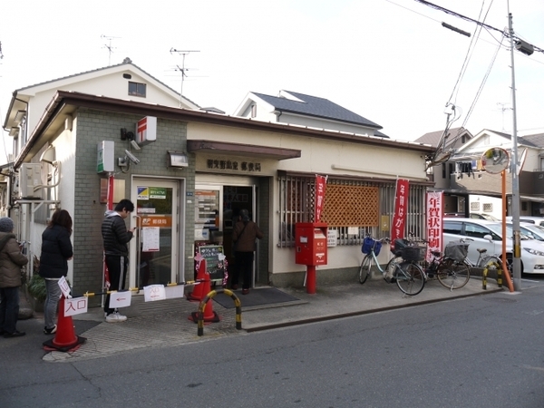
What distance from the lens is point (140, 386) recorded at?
15.5 feet

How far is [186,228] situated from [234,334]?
2669 mm

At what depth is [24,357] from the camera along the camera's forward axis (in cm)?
564

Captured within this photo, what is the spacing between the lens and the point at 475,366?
5.35 meters

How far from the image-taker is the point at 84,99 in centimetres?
758

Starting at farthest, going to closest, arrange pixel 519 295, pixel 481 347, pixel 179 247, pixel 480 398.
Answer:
pixel 519 295 → pixel 179 247 → pixel 481 347 → pixel 480 398

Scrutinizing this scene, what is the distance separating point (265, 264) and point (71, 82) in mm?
16580

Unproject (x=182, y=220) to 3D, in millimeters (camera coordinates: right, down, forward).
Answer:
(-1781, 335, 8727)

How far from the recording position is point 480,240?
13789 millimetres

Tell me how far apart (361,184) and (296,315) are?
4.51m

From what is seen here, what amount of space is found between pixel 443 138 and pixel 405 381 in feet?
27.2

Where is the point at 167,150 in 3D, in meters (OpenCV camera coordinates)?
(-2.04, -1.04, 8.54)

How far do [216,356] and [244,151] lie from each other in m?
4.29

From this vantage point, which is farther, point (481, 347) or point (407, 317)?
point (407, 317)

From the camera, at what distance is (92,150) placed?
25.7 ft

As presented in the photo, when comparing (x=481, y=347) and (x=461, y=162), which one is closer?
(x=481, y=347)

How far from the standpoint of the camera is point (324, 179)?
10.0m

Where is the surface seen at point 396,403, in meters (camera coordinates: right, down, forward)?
(1.22, 1.95, 4.27)

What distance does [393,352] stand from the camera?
5918mm

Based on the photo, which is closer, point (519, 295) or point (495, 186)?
point (519, 295)

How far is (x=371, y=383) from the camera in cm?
481

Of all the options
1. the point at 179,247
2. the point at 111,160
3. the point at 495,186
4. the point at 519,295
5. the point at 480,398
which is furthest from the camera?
the point at 495,186

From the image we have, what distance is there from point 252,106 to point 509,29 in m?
19.5
